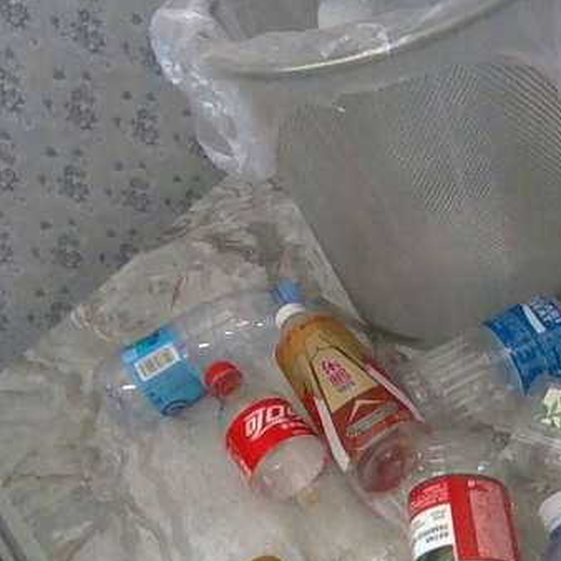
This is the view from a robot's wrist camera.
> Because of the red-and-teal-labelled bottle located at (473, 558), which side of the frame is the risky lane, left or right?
right
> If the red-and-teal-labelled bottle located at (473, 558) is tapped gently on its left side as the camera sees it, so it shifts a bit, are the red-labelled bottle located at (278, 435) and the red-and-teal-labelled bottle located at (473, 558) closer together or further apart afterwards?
further apart
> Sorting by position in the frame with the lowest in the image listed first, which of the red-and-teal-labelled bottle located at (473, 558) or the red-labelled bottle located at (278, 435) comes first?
the red-and-teal-labelled bottle
